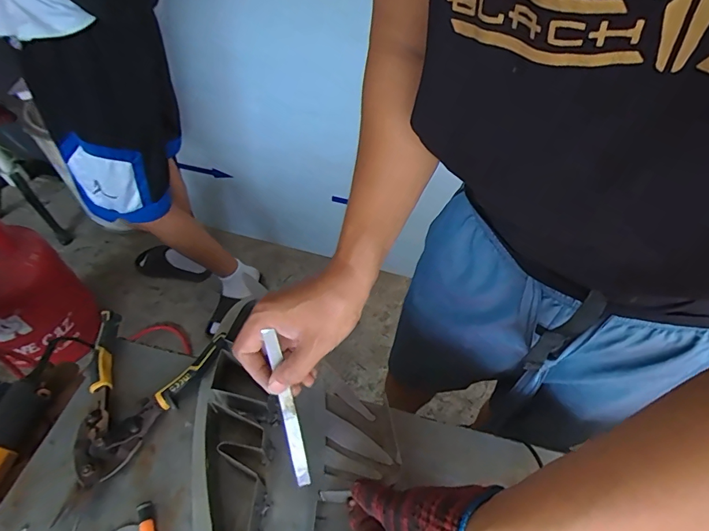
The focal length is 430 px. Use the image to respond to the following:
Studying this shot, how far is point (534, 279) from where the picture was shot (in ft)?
1.487

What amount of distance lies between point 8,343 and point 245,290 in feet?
2.047

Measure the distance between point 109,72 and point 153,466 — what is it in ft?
2.640

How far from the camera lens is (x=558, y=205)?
29.6cm

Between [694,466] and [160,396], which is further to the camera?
[160,396]

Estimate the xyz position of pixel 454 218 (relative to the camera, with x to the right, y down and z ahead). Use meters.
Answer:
(0.126, -0.060, 0.540)

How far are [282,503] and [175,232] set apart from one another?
47.45 inches

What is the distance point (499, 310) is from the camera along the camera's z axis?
49.9cm

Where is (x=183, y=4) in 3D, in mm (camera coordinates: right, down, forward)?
(-428, -653, 1069)

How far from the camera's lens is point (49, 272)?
3.666 ft

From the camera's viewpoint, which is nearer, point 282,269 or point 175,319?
point 175,319

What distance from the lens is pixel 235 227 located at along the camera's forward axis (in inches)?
62.76

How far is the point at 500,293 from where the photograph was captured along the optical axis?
1.615 ft

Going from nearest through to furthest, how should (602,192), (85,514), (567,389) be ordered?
(602,192) → (85,514) → (567,389)

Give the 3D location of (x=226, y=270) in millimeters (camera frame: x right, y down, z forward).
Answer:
(-489, 19, 1632)

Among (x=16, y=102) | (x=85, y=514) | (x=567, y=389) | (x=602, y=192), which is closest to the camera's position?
(x=602, y=192)

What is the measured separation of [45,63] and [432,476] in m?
0.952

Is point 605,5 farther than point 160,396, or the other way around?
point 160,396

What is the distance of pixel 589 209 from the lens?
0.280m

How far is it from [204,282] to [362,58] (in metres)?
1.131

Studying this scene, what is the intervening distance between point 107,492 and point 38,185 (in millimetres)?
1683

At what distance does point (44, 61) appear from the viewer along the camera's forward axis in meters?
0.789

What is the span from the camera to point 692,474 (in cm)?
22.4
